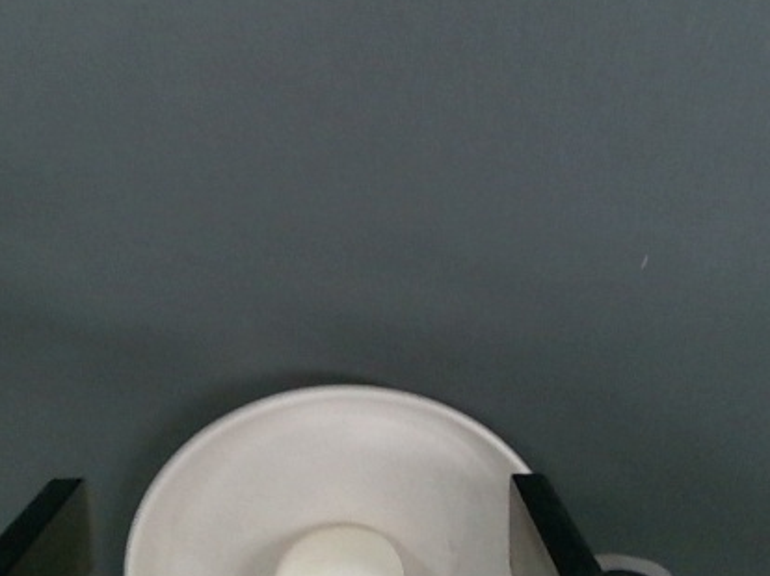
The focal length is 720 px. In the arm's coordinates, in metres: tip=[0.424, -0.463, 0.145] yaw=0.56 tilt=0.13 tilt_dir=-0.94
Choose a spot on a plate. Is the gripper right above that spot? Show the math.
Plate: pixel (212, 541)
Going straight down, the gripper lands at: (321, 310)
Gap right in the picture ~ -0.054 m
Gap up in the picture ~ -0.111 m
Picture right, in the arm's axes = (cos(yaw), sin(yaw)) = (cos(0.56), sin(0.56)) = (0.847, 0.531)
Picture up, in the arm's axes = (-sin(yaw), cos(yaw)) = (-0.531, 0.847)
Move = gap right * picture right + gap up * picture up = -0.054 * (0.847, 0.531) + (-0.111) * (-0.531, 0.847) = (0.013, -0.123) m
Target = tip + move = (0.424, -0.463) + (0.013, -0.123) = (0.437, -0.586) m
Length of the move = sqrt(0.013**2 + (-0.123)**2) = 0.124 m
Lined up (within 0.02 m)? 0.124 >= 0.02, so no
